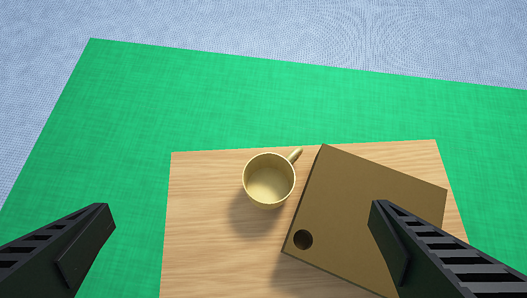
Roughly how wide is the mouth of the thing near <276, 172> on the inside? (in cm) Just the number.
7.2
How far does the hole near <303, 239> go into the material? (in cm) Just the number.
2.6
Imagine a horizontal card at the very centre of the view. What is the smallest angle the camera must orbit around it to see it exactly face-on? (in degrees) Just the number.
22
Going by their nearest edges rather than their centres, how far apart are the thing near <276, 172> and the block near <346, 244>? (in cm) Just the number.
1.7
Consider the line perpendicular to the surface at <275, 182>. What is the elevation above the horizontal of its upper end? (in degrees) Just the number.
90
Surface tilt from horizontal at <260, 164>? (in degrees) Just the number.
87
